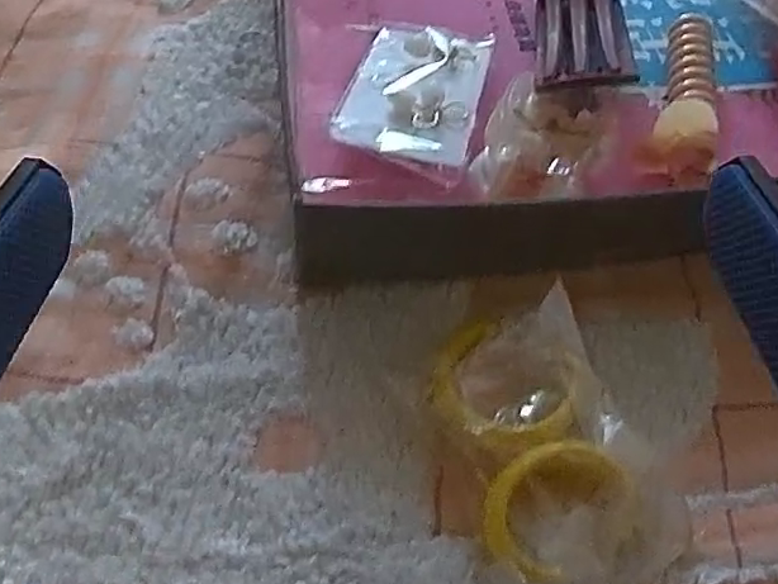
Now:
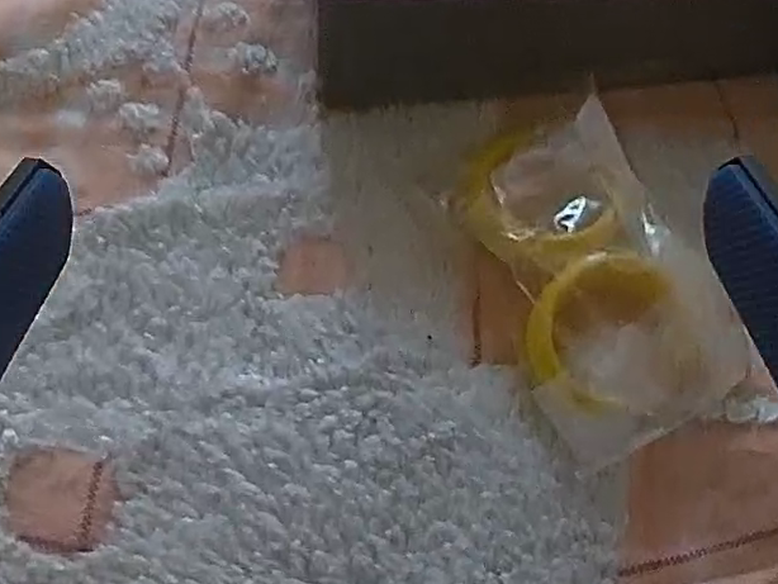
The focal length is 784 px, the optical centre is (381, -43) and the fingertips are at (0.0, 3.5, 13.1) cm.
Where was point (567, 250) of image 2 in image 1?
[522, 441]
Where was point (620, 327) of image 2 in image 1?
[569, 510]
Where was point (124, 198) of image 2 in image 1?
[112, 370]
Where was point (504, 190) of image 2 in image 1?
[468, 384]
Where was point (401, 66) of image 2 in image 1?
[374, 258]
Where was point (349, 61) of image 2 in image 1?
[325, 246]
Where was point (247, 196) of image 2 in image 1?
[227, 375]
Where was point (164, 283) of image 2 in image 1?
[149, 452]
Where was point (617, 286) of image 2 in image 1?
[569, 474]
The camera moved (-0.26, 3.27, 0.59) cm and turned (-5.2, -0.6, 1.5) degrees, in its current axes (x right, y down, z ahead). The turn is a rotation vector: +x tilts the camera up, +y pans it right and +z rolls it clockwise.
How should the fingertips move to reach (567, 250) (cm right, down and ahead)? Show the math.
Match in image 1: (522, 441)
Lens distortion: too large to triangulate
Depth by eye ≈ 15.3 cm
Right of the camera ≈ 3.9 cm
Down from the camera ≈ 6.2 cm
From the fingertips = (right, down, depth) − fingertips = (3.9, 6.2, 15.3) − (0.0, 3.5, 13.1) = (3.9, 2.7, 2.2) cm
Would the fingertips close on that exact spot? no
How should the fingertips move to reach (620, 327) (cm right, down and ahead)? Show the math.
Match in image 1: (569, 510)
Lens distortion: too large to triangulate
Depth by eye ≈ 14.2 cm
Right of the camera ≈ 4.9 cm
Down from the camera ≈ 7.6 cm
From the fingertips = (right, down, depth) − fingertips = (4.9, 7.6, 14.2) − (0.0, 3.5, 13.1) = (4.9, 4.1, 1.1) cm
Would the fingertips close on that exact spot? no
